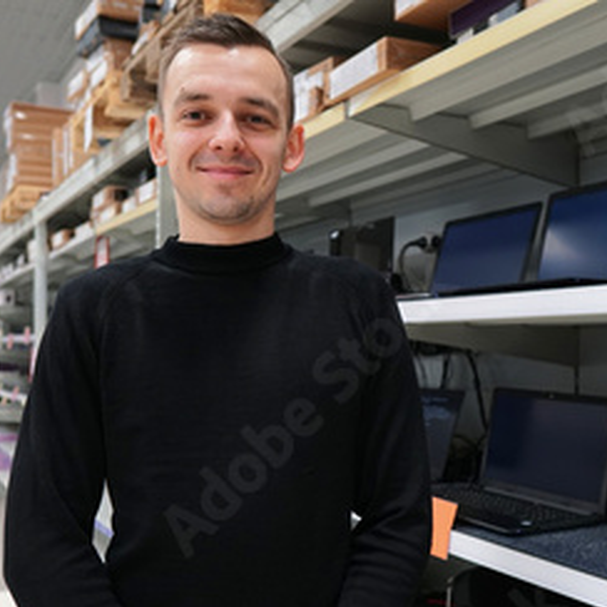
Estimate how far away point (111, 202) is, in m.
2.994
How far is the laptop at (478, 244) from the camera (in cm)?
191.1
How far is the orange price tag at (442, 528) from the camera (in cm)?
142.2
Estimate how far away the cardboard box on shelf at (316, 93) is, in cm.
165.6
